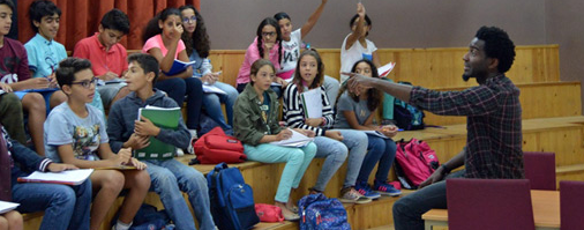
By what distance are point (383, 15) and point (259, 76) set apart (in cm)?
318

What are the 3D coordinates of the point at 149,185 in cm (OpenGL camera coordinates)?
(-75, -37, -394)

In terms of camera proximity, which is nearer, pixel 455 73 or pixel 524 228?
pixel 524 228

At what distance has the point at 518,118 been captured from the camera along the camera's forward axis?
362 centimetres

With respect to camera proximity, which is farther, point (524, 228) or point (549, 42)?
point (549, 42)

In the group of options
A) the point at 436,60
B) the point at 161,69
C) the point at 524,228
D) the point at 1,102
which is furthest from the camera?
the point at 436,60

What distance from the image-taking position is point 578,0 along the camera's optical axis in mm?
8111

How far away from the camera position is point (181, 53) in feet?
18.1

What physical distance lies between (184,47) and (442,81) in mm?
3360

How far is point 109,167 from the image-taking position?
3.83 metres

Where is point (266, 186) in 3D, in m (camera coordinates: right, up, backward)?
(-0.18, -0.49, -5.15)

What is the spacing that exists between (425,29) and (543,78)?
1405 mm

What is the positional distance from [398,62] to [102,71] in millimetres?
3374

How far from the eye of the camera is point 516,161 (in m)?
3.59

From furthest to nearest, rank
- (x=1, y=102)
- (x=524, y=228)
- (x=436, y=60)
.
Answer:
(x=436, y=60) > (x=1, y=102) > (x=524, y=228)

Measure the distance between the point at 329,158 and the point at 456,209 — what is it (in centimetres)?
203

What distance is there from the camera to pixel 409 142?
617 centimetres

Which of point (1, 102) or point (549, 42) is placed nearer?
point (1, 102)

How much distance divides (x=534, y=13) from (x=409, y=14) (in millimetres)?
1598

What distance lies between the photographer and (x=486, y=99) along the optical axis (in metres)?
3.49

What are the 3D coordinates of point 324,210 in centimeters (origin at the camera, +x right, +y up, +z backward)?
(22, -63, -494)

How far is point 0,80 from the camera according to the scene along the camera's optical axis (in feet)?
14.8

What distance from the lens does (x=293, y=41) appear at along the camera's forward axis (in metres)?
6.53
